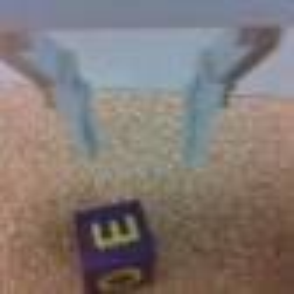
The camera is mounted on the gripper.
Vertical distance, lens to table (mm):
196
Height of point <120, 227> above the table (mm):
34
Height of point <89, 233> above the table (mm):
34
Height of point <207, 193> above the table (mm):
0
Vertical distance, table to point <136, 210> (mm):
35
